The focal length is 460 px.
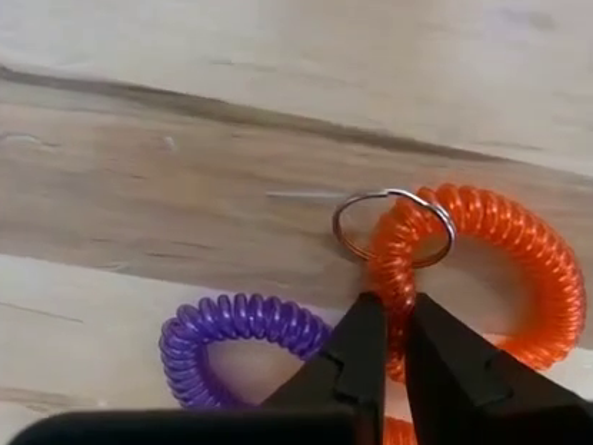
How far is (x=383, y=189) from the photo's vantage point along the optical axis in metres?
0.114

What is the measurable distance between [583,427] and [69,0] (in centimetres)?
11.8

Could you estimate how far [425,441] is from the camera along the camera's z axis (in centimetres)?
8.0

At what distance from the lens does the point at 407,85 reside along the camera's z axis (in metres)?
0.103

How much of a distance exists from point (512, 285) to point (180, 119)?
9.1cm

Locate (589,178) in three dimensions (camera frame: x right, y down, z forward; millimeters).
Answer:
(73, -11, 107)

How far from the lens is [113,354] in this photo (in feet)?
0.484

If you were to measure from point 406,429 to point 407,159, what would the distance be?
72 mm

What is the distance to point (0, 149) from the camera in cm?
12.1

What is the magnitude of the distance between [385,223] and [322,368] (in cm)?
4.8

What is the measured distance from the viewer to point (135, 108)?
0.113m

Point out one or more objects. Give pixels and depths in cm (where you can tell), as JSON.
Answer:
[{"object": "metal ring", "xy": [450, 231]}, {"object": "orange spring keychain", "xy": [517, 272], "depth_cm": 11.1}]

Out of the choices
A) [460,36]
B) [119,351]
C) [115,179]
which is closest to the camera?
[460,36]

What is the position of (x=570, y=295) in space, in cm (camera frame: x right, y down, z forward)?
(6.6, 1.8, 10.4)

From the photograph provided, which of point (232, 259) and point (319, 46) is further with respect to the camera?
point (232, 259)

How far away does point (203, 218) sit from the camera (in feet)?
0.406

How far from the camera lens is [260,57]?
10.5 centimetres

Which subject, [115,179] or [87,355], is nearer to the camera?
[115,179]
